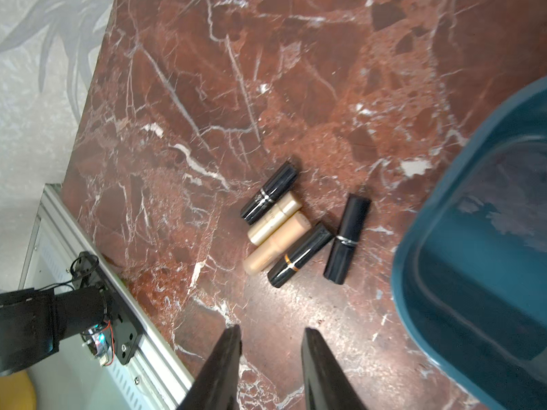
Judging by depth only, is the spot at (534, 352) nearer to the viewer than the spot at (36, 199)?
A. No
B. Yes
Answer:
B
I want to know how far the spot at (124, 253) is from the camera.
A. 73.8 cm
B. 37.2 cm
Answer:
B
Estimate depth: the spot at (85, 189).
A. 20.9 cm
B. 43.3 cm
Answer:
B
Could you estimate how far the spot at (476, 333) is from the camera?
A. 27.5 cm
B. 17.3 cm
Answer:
B
